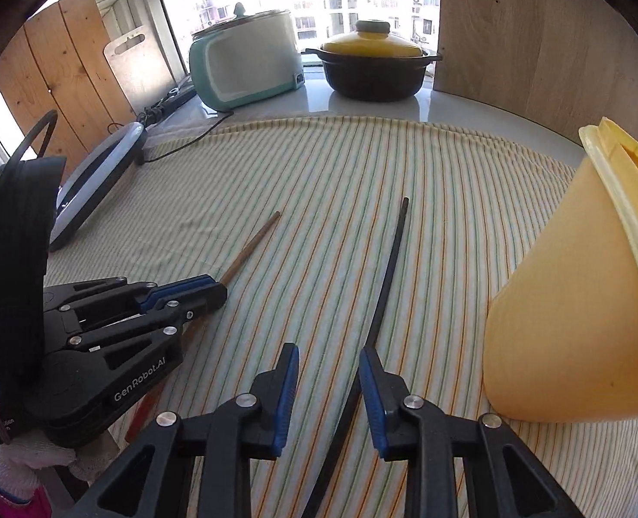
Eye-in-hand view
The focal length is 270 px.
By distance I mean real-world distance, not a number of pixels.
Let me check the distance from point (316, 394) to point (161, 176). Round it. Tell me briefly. The straight-line distance between point (316, 394) and point (161, 176) is 0.30 m.
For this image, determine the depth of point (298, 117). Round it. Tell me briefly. The range from the camera to point (298, 117) is 0.31 m.
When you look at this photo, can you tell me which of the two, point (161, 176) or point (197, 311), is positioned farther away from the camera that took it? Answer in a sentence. From the camera's viewpoint, the farther of point (161, 176) and point (197, 311) is point (161, 176).
